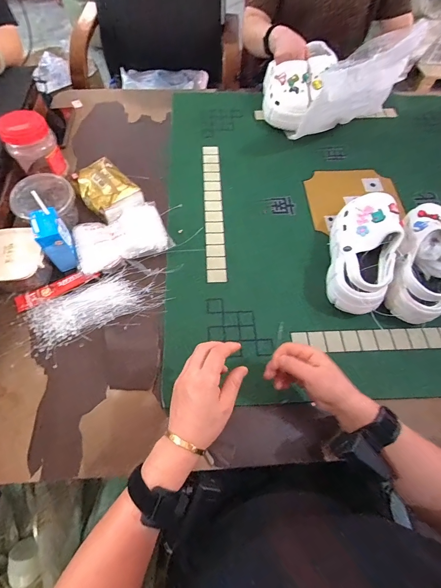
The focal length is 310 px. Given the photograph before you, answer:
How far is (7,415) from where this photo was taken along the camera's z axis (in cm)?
48.7

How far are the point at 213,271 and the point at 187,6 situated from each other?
1.12 m

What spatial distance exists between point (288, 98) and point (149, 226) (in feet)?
1.59

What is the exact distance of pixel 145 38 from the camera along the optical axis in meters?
1.22

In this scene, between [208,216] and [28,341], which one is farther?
[208,216]

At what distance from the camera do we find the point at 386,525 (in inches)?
15.14

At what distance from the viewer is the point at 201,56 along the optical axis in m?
1.22

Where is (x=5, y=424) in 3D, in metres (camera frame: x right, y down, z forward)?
(-0.339, 0.206, 0.484)

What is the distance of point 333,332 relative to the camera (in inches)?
22.23

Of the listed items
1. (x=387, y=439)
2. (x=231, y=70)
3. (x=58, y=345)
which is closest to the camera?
(x=387, y=439)

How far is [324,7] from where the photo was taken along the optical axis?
0.94m

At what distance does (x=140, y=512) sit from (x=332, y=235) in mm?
557

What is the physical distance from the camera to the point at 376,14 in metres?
0.92

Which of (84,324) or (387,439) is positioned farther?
(84,324)

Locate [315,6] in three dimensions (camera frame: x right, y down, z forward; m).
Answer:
(0.292, -0.890, 0.949)

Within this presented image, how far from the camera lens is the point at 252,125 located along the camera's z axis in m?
0.83

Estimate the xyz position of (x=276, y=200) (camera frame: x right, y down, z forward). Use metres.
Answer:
(0.134, -0.223, 0.732)

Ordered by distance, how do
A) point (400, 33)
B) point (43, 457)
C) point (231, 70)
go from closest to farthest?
1. point (43, 457)
2. point (400, 33)
3. point (231, 70)

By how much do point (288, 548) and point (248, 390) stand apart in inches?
8.16

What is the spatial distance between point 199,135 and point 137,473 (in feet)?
2.53

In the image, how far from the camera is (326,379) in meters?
0.41

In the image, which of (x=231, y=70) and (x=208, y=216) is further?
(x=231, y=70)

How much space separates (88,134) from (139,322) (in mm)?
571
